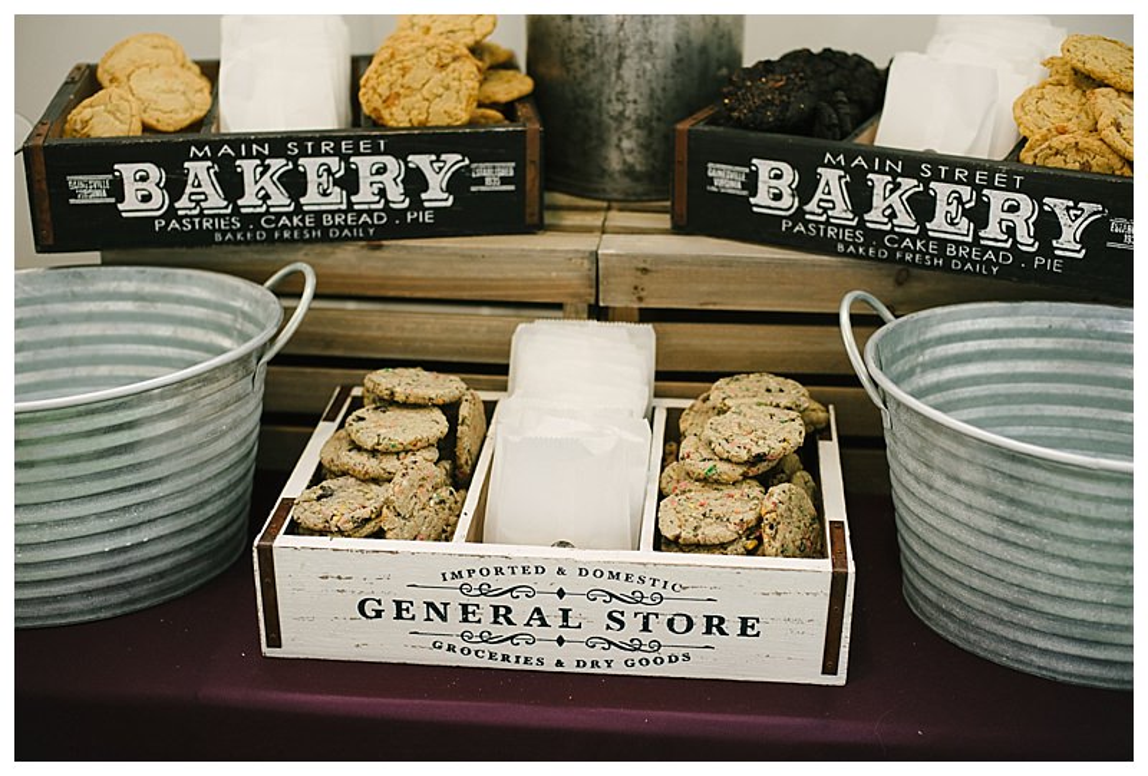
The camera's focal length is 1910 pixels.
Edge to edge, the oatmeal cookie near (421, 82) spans 0.09 meters.
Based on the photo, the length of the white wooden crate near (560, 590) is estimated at 0.38 meters.
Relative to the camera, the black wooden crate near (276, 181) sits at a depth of 1.45 meters.
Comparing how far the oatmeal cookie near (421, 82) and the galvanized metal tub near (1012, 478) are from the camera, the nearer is the galvanized metal tub.
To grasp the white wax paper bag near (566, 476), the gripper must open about 0.10 meters.
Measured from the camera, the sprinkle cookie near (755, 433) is 1.30 meters away.
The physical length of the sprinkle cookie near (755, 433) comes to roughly 0.07 meters.
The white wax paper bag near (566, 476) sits 1.28 meters from the camera.
